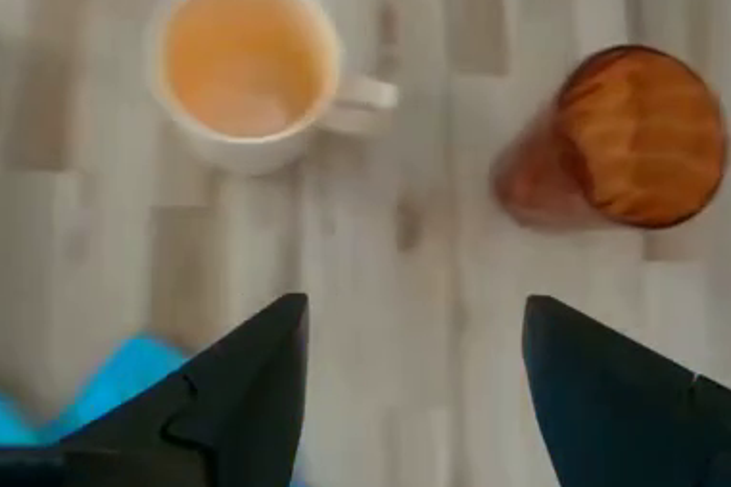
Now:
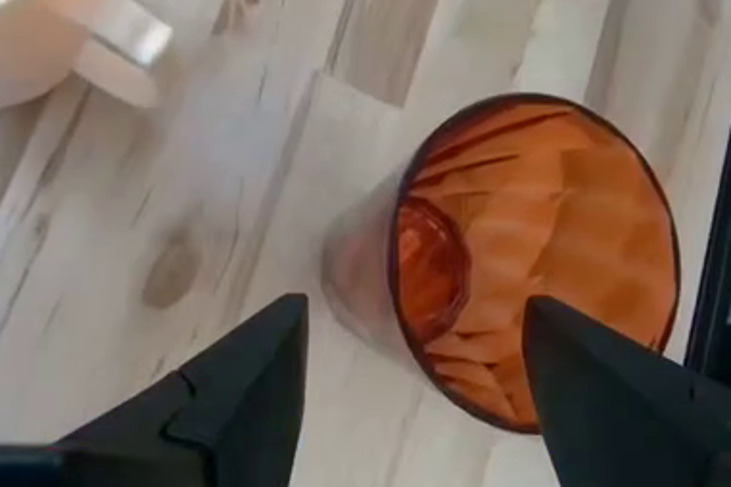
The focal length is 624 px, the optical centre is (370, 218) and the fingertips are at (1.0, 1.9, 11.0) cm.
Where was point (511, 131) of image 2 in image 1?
[600, 75]
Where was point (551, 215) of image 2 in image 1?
[632, 113]
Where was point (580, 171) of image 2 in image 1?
[641, 81]
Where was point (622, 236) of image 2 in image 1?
[683, 112]
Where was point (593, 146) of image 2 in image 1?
[647, 65]
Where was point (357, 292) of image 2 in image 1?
[539, 189]
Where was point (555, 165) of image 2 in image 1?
[624, 83]
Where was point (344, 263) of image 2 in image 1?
[520, 184]
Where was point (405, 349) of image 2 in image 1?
[586, 210]
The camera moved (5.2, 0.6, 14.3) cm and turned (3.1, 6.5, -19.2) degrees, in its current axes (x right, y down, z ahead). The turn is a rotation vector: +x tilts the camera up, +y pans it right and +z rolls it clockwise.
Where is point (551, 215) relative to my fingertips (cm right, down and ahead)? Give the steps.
Same point in image 1: (632, 113)
Lens distortion: small, but the point shifts too little to triangulate reliably
Depth ≈ 21.4 cm
Right of the camera = (x - centre x) * depth / focal length = (551 - 370) * 21.4 / 624 = 6.2 cm
Down from the camera = (y - centre y) * depth / focal length = (215 - 218) * 21.4 / 624 = -0.1 cm
Offset = (right, down, depth) - fingertips = (6.2, -0.1, 21.4) - (1.0, 1.9, 11.0) = (5.2, -2.0, 10.4) cm
Between the fingers? no
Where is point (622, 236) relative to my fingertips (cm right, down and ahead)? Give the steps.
Same point in image 1: (683, 112)
Lens distortion: small, but the point shifts too little to triangulate reliably
Depth ≈ 18.9 cm
Right of the camera = (x - centre x) * depth / focal length = (622 - 370) * 18.9 / 624 = 7.6 cm
Down from the camera = (y - centre y) * depth / focal length = (236 - 218) * 18.9 / 624 = 0.5 cm
Offset = (right, down, depth) - fingertips = (7.6, 0.5, 18.9) - (1.0, 1.9, 11.0) = (6.6, -1.4, 7.9) cm
Between the fingers? no
